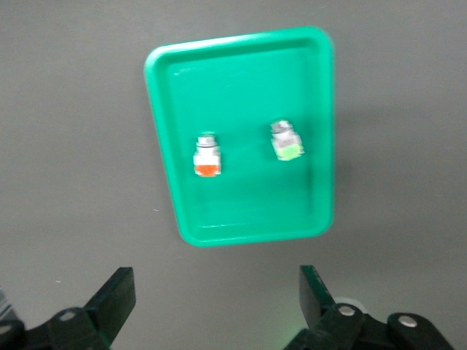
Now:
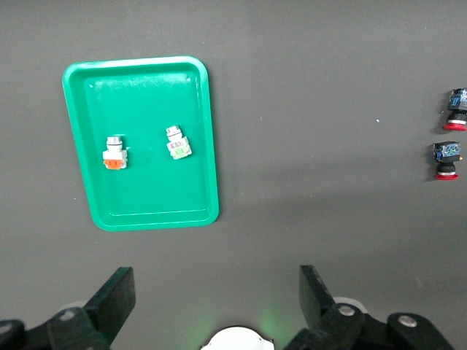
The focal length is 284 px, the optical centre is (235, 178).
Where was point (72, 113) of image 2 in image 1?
[157, 110]
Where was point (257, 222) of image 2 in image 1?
[371, 229]
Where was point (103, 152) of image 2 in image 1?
[194, 156]
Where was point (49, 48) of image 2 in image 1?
[125, 29]
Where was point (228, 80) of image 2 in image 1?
[352, 56]
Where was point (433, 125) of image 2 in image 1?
out of view
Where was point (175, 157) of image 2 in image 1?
[284, 159]
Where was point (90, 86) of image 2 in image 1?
[175, 74]
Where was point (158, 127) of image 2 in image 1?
[260, 121]
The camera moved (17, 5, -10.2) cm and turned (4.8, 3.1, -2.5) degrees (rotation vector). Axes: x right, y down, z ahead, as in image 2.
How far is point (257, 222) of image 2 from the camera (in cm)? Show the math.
Match in image 1: (371, 229)
Lens distortion: small
Corrected for the turn = (371, 229) rotated by (-4.8, -3.1, 2.5) degrees = (352, 258)
Parallax in x = 352 - 257 = 95 px
Pixels from centre = 352 - 235 = 117 px
Depth = (focal length * move right - pixels from centre * move ahead) / parallax = (284 * 17 - 117 * (-10.2)) / 95 = (4828 - (-1193.4)) / 95 = 6021.4 / 95 = 63.4 cm
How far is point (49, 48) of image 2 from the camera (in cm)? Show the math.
Match in image 1: (125, 29)
Lens distortion: small
Corrected for the turn = (125, 29) rotated by (-4.8, -3.1, 2.5) degrees = (118, 50)
Parallax in x = 118 - 49 = 69 px
Pixels from centre = 118 - 235 = -117 px
Depth = (focal length * move right - pixels from centre * move ahead) / parallax = (284 * 17 - (-117) * (-10.2)) / 69 = (4828 - 1193.4) / 69 = 3634.6 / 69 = 52.7 cm
